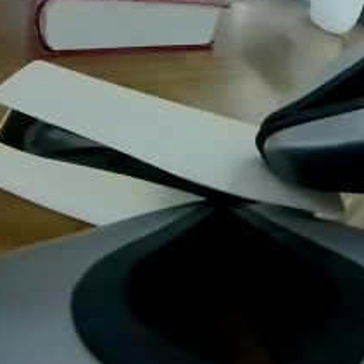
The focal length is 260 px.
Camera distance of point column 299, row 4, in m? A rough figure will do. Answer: Point column 299, row 4 sits about 0.47 metres away.
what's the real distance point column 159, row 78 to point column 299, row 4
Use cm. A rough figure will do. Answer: Close to 52 centimetres.
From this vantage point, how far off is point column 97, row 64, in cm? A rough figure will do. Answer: 19 centimetres.
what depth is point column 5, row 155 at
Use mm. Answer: About 118 millimetres from the camera.
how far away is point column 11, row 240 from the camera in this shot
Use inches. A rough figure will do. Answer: The depth is 4 inches.
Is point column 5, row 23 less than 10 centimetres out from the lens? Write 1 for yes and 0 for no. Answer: 0
